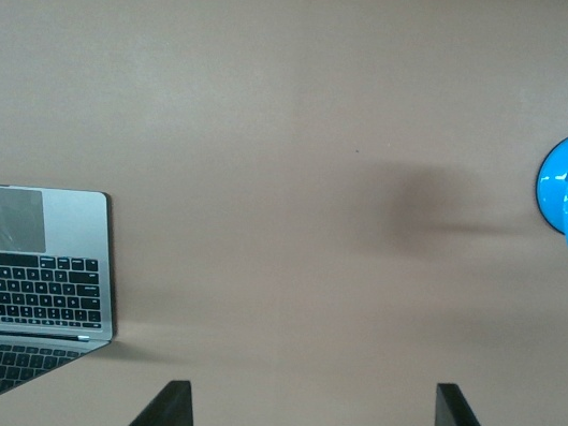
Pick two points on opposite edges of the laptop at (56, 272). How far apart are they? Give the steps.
Actual size ≈ 25.0 cm
Edges: (56, 189), (56, 367)
Apparent size = 367 − 189 = 178 px
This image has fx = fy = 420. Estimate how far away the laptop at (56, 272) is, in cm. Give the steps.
Distance = focal length × actual size ÷ apparent size = 420 × 25.0 ÷ 178 = 59.0 cm
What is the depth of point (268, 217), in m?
0.558
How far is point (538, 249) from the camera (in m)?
0.566
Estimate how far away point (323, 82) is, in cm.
52.6
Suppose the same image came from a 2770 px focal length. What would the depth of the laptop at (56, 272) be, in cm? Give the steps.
Distance = focal length × actual size ÷ apparent size = 2770 × 25.0 ÷ 178 = 389.0 cm
